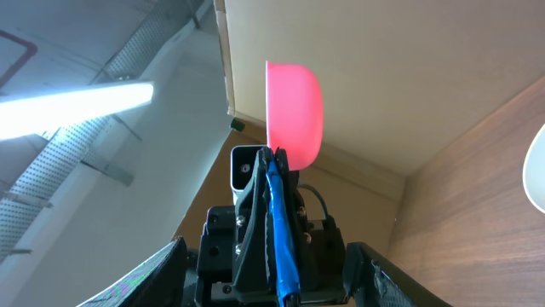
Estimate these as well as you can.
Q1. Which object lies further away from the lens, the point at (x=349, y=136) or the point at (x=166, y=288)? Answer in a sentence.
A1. The point at (x=349, y=136) is further away.

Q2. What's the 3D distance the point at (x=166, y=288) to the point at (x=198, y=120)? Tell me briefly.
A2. Straight line: 2708 mm.

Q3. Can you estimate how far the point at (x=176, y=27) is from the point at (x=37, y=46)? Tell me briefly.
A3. 1082 mm or so.

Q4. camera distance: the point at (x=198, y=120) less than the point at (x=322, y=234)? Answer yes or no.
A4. no

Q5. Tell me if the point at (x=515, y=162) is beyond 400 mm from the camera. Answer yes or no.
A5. yes

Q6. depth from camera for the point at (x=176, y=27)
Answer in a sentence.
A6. That's 2557 mm.

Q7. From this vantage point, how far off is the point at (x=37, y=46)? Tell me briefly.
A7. Close to 1922 mm.

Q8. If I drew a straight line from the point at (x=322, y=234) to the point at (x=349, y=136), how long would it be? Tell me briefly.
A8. Straight line: 870 mm.

